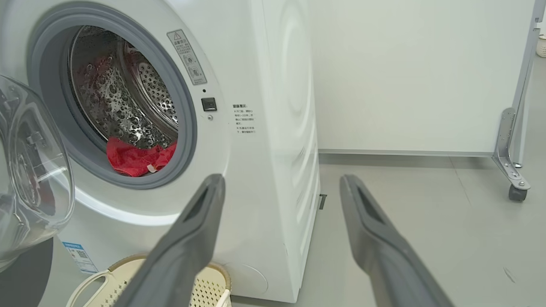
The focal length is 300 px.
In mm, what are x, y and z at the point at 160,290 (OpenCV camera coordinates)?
(-26, 32, 65)

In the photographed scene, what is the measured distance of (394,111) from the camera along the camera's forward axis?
0.933 metres

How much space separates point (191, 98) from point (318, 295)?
48.8cm

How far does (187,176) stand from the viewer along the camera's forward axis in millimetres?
525

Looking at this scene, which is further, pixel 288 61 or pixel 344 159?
pixel 344 159

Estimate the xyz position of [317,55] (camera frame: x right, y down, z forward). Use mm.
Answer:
(133, -294, 911)

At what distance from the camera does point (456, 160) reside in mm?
1042

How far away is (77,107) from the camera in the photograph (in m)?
0.586

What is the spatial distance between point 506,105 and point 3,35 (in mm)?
1175

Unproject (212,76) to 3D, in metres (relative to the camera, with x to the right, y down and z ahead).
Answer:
(-0.085, -0.109, 0.426)

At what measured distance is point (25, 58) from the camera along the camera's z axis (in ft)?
1.646

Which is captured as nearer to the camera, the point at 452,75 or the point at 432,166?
the point at 452,75

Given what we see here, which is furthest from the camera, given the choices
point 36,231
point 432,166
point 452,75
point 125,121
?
point 432,166

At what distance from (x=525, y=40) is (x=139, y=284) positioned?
1029 mm

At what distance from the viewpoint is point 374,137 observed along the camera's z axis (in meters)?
0.988

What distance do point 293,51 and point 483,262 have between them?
24.70 inches

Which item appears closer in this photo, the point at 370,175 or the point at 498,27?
the point at 498,27

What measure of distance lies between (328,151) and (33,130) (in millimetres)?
841

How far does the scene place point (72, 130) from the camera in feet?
1.870

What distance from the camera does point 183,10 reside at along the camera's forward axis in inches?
14.87

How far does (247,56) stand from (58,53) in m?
0.389

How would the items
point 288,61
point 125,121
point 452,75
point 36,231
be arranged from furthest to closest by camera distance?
point 452,75
point 125,121
point 288,61
point 36,231

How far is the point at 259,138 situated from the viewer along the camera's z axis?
0.436 m
